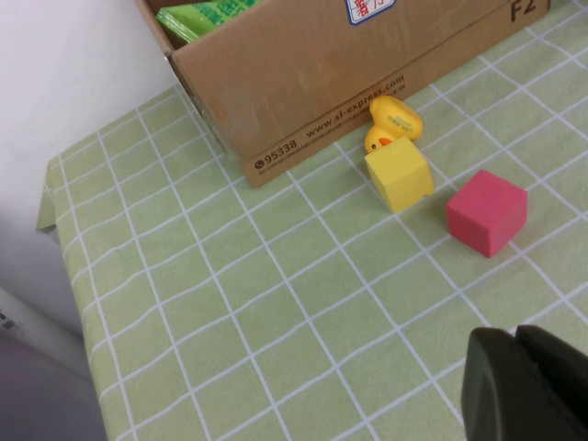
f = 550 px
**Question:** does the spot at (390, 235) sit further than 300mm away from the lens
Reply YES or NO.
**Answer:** YES

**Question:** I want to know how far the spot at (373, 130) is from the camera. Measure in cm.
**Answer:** 45.8cm

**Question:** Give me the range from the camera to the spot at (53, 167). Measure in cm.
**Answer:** 61.4cm

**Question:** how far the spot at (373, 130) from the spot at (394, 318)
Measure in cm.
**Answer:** 15.9cm

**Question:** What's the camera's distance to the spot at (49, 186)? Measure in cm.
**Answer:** 61.6cm

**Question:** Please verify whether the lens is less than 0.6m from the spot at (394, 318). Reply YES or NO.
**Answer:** YES

